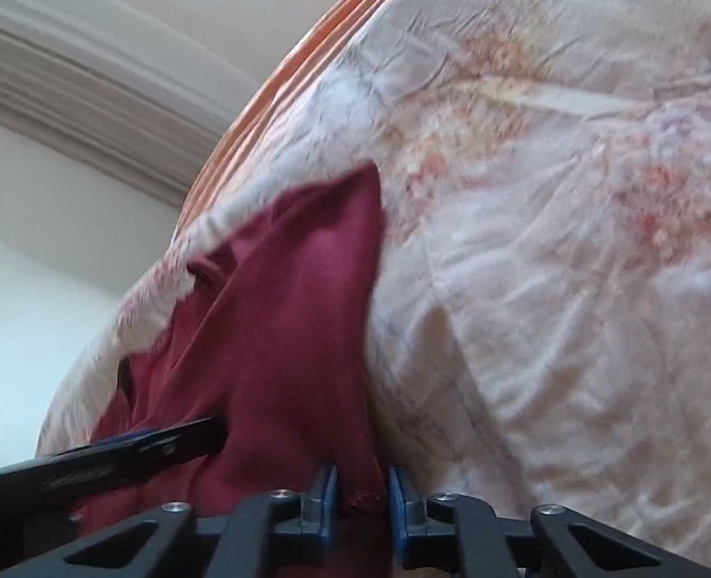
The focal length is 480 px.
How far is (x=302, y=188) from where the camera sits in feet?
0.932

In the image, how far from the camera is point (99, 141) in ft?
7.382

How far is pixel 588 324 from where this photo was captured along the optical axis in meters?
0.118

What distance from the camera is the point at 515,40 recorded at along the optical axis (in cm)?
21.6

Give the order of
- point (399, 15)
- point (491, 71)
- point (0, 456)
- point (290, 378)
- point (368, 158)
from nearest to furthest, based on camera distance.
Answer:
point (290, 378) < point (491, 71) < point (368, 158) < point (399, 15) < point (0, 456)

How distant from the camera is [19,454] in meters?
1.299

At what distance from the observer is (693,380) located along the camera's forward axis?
8.7cm

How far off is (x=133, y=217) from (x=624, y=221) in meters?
2.589

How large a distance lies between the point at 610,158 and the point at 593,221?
0.084ft

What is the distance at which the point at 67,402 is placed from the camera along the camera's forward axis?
1.991 ft

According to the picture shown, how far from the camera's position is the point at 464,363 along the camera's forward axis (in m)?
0.143

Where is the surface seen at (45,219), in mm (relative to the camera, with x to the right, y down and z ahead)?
(-1466, -382, 1955)

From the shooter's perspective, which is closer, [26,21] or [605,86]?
[605,86]

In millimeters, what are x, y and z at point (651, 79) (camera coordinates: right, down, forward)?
(101, -78, 135)

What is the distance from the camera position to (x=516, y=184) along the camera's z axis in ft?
0.549

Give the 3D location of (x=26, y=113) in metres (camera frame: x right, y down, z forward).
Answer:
(-1.737, -1.011, 2.045)

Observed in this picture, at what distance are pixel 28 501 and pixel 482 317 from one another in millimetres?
208

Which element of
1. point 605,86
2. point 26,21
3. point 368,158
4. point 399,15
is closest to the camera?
point 605,86

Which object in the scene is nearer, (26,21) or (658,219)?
(658,219)

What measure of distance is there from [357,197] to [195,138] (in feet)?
7.833

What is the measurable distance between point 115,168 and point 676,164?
2.747m

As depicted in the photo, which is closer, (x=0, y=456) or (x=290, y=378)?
(x=290, y=378)

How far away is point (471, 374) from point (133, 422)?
1.090ft
